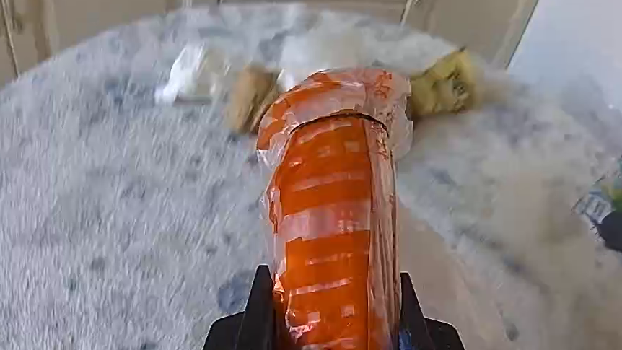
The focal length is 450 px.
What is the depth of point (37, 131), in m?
0.252
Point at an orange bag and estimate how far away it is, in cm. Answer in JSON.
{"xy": [331, 136], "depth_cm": 11.8}
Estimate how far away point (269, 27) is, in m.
0.386
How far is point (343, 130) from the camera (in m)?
0.119
